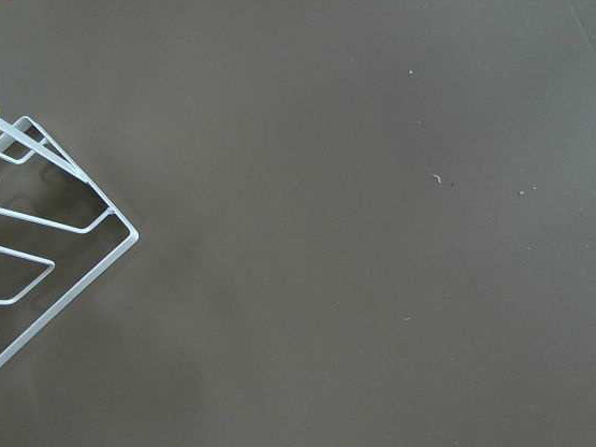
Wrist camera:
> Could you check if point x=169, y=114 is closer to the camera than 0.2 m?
Nope
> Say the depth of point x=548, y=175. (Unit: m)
0.375 m
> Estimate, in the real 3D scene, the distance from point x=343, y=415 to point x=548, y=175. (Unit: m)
0.231 m
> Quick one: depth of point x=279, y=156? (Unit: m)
0.389 m
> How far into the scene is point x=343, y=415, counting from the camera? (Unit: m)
0.349 m
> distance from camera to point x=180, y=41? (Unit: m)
0.412 m
